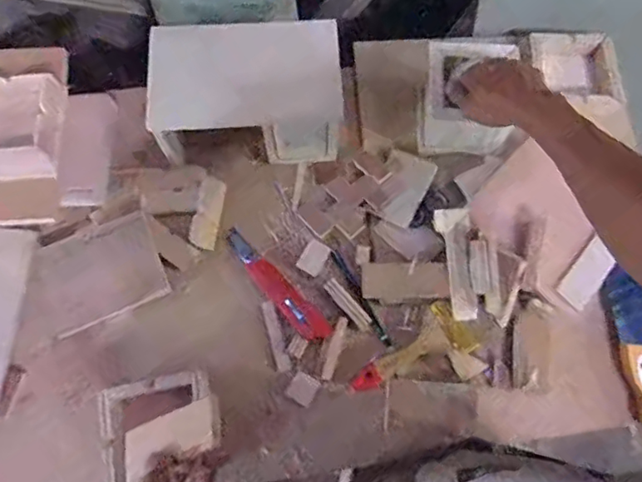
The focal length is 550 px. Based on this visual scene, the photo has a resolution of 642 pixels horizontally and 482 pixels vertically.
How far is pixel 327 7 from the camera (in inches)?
38.98

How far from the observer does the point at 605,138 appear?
1.627 feet

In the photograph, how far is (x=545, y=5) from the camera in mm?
760

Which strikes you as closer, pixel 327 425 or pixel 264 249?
pixel 327 425

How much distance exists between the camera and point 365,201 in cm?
71.3

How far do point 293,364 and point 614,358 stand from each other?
0.394m

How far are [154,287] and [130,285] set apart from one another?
2.8 cm

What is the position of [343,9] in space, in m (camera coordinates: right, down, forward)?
(0.040, -0.422, 0.976)

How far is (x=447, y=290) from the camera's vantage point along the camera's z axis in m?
0.662

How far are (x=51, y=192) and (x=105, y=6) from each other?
34.8 centimetres

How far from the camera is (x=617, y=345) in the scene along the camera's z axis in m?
0.672

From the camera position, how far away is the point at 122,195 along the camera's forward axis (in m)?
0.726

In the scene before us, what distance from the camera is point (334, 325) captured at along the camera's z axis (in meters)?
0.667

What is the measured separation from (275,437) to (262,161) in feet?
1.137

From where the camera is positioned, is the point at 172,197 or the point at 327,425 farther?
the point at 172,197

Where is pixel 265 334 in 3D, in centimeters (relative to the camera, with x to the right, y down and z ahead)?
(-6.7, 11.2, 67.9)

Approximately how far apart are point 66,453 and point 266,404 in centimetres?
22.3

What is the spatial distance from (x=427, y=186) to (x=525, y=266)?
0.157 meters

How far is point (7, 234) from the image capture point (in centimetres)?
68.4

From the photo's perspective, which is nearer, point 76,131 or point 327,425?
point 327,425

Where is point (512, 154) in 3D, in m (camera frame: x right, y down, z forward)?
(0.246, -0.111, 0.687)
